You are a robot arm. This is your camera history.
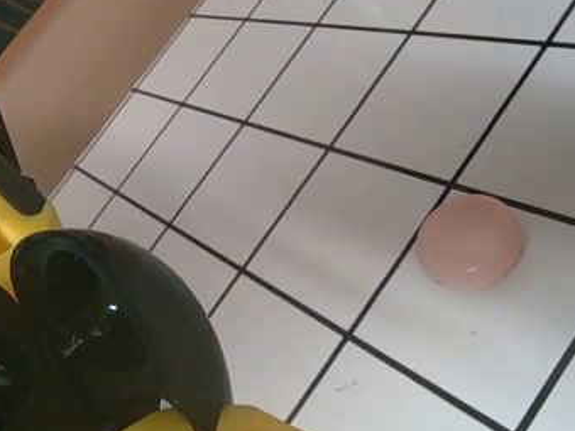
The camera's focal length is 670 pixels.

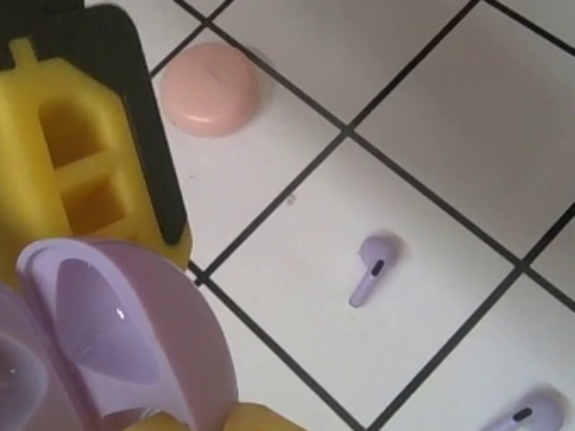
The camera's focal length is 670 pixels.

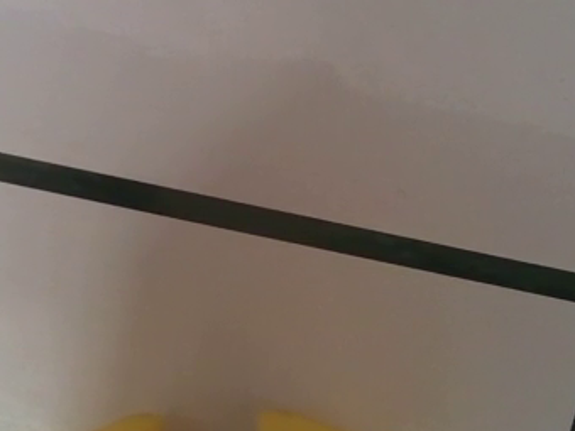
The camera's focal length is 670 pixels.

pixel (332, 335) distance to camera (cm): 9.5
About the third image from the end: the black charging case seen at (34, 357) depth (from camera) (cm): 9.0
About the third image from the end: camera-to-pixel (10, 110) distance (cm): 66.9
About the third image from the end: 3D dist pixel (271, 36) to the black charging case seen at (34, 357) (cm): 51.9
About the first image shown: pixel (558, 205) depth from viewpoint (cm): 33.8
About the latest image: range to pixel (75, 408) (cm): 9.3
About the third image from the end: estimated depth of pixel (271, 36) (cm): 57.8
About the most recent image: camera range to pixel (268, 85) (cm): 9.0
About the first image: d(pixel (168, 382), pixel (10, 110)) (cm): 65.9
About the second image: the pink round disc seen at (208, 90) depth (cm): 32.5
